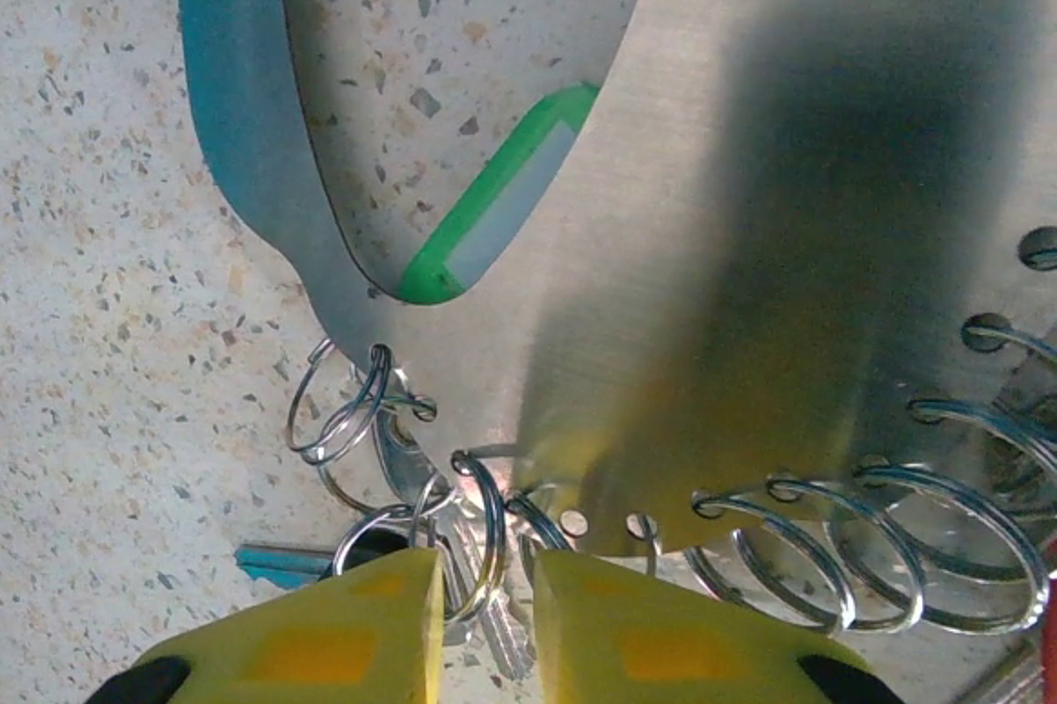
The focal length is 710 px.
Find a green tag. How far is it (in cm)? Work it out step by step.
Pixel: (493, 204)
Edge pixels: (417, 305), (592, 83)
Span in pixels = sqrt((592 - 417)**2 + (305 - 83)**2) = 283 px
True span ~ 4.0 cm
Depth = focal length * true span / span in pixels = 710 * 4.0 / 283 = 10.0 cm
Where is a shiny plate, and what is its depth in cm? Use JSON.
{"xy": [766, 241], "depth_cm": 8.1}
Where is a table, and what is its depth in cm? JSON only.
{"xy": [59, 333], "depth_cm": 15.2}
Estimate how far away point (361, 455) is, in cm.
12.3
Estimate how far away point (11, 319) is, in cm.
15.9
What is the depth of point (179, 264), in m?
0.13
